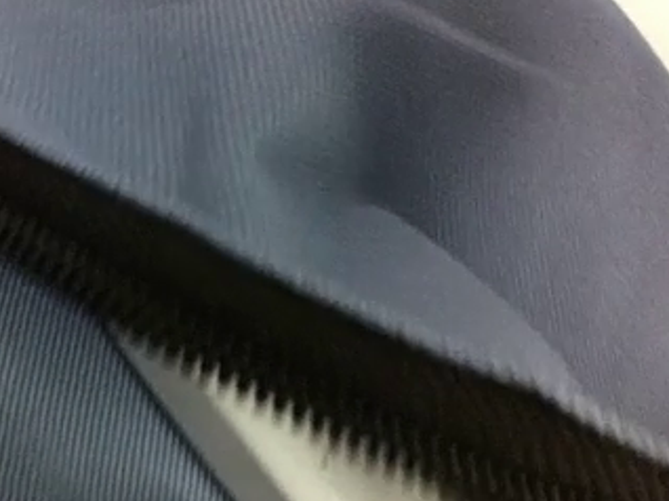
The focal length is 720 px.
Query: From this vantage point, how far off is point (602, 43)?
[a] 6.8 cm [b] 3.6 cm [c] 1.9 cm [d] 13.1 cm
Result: d
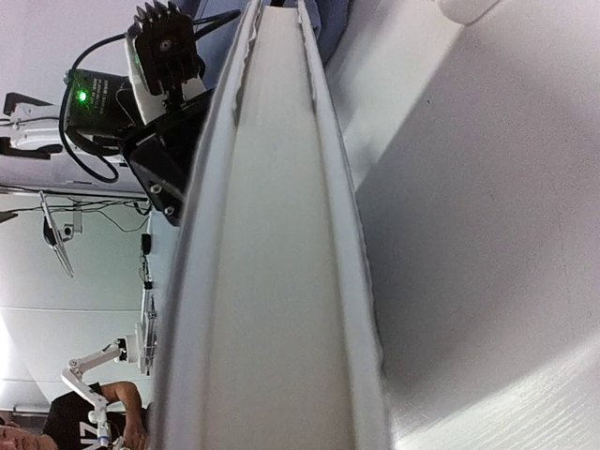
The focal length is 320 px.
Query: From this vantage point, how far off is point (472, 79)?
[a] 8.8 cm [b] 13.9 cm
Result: b
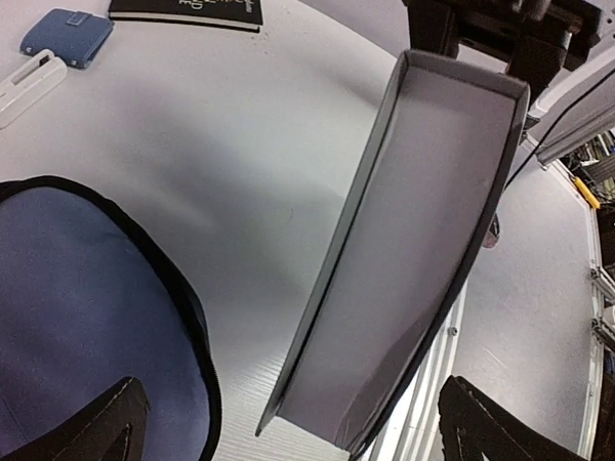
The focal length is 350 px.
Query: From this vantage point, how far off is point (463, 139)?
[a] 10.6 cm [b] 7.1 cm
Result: a
